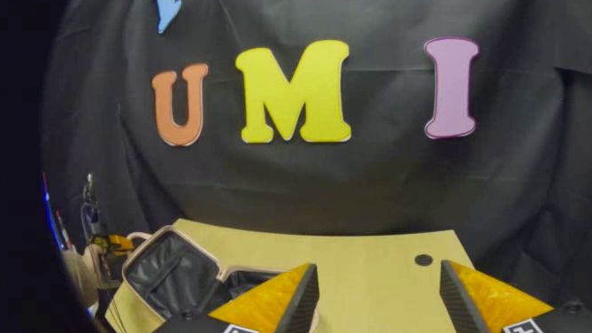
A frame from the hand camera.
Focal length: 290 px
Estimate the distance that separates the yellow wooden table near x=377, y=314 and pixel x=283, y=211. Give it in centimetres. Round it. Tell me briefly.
Best guess: 48 cm.

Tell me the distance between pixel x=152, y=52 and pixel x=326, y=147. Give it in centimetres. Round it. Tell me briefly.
approx 76 cm

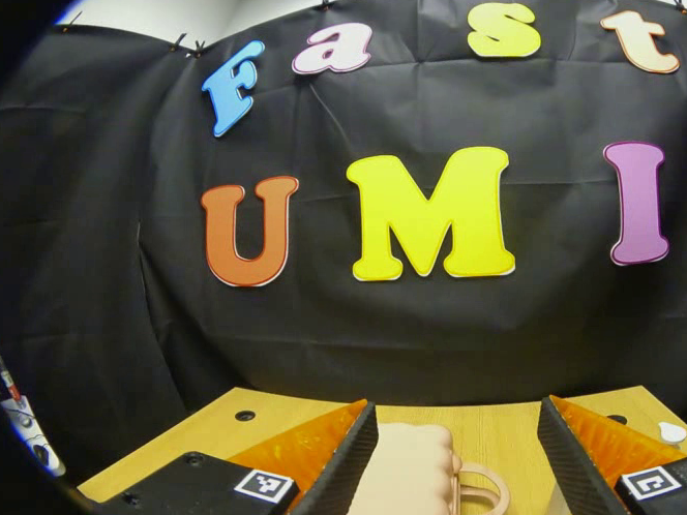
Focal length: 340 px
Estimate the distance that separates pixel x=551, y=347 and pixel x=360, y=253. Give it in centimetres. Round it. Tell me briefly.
Best guess: 46 cm.

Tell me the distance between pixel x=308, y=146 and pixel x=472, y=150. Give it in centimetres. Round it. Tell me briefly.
approx 37 cm

